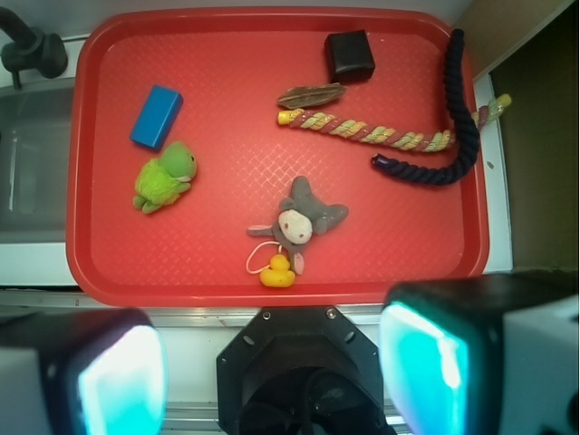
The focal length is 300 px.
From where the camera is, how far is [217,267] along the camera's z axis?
0.294 meters

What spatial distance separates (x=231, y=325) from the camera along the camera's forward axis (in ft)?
0.977

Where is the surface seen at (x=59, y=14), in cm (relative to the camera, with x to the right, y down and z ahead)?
(-23.0, -22.0, 28.4)

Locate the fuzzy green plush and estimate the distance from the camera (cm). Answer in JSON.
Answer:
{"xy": [166, 178], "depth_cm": 27.5}

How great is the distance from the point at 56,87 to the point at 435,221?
435 millimetres

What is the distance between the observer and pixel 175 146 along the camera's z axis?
28.0 cm

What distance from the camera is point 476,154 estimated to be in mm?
292

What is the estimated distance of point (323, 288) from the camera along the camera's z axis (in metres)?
0.288

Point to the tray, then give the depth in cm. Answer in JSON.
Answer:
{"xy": [272, 291], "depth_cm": 28.5}

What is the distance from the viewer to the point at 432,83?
0.320 meters

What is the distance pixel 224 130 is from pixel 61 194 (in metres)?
0.187

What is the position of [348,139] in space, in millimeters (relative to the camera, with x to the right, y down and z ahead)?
(75, -86, 308)

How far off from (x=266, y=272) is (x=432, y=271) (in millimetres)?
170

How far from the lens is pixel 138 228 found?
0.968 feet

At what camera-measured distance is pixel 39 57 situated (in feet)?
0.938

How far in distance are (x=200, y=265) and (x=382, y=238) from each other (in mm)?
184
